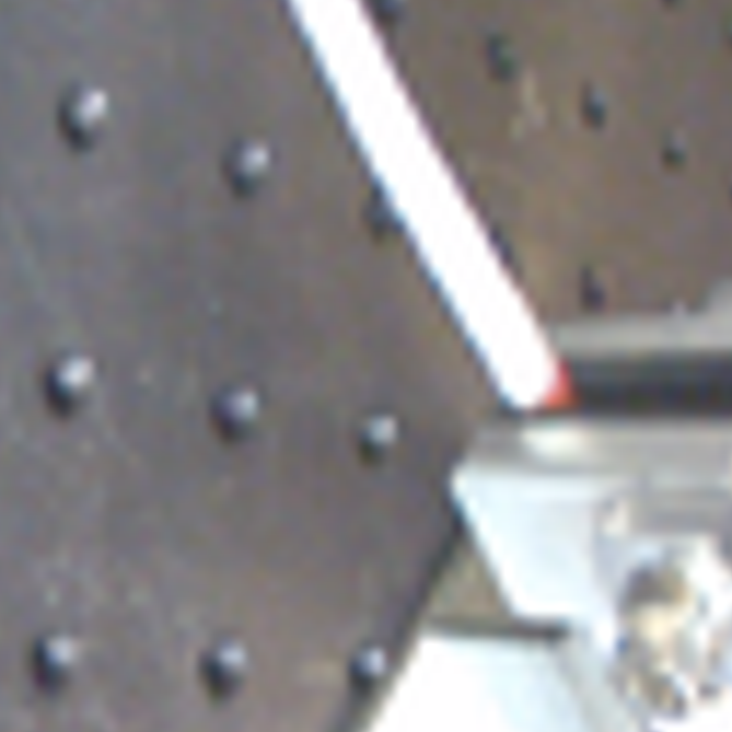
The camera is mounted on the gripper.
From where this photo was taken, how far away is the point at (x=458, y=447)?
181mm

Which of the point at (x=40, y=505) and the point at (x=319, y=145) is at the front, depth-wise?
the point at (x=40, y=505)

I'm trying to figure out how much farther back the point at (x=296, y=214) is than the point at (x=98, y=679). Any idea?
24mm

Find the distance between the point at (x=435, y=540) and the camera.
176mm

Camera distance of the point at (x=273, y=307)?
159mm

